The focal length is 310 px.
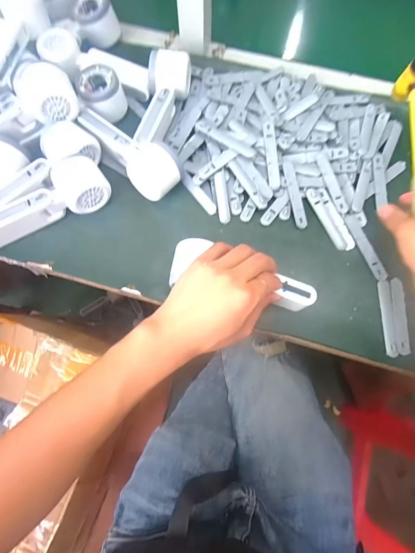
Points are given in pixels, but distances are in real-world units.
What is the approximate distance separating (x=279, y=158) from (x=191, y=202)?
13.6cm

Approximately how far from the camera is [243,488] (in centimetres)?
41.4

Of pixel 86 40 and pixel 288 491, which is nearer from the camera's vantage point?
pixel 288 491

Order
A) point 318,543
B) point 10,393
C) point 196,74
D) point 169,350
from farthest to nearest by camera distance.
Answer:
point 10,393 > point 196,74 > point 318,543 > point 169,350

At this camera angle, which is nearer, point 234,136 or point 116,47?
point 234,136

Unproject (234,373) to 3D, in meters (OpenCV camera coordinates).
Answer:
(0.043, 0.151, 0.481)

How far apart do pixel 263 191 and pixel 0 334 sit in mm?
551

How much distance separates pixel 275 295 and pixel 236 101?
11.81 inches

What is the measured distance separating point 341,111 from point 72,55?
16.07 inches

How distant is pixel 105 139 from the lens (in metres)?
0.405

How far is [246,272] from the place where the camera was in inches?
11.79

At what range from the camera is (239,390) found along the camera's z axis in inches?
18.51

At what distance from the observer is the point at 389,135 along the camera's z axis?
0.461 metres

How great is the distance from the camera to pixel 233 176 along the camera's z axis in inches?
16.83

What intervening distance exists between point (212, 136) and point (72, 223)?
0.224 m

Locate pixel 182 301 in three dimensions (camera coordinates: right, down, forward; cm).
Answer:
(-2.5, 2.4, 30.0)

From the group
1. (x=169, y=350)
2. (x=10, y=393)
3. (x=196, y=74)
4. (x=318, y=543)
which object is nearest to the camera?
(x=169, y=350)

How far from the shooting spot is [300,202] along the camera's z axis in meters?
0.419

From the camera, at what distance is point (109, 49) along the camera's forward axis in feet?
1.636

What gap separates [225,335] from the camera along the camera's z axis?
293mm

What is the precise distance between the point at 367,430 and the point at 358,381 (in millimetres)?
155

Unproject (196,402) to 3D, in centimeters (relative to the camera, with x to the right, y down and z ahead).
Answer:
(-1.7, 20.3, 49.6)
